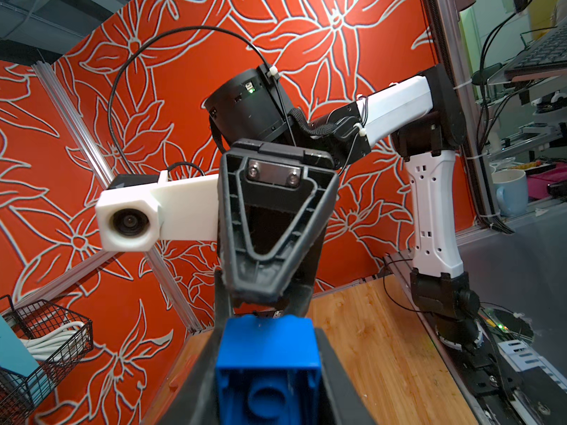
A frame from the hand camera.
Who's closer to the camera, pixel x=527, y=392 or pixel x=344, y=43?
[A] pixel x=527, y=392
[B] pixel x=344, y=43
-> [A] pixel x=527, y=392
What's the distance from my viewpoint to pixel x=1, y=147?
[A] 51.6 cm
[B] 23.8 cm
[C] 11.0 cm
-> [A] 51.6 cm
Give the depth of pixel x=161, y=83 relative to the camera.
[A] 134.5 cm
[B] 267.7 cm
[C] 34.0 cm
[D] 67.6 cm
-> [D] 67.6 cm
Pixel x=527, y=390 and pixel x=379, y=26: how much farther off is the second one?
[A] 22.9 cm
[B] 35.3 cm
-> [A] 22.9 cm
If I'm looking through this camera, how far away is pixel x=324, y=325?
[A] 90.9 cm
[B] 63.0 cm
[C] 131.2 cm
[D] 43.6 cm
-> [B] 63.0 cm
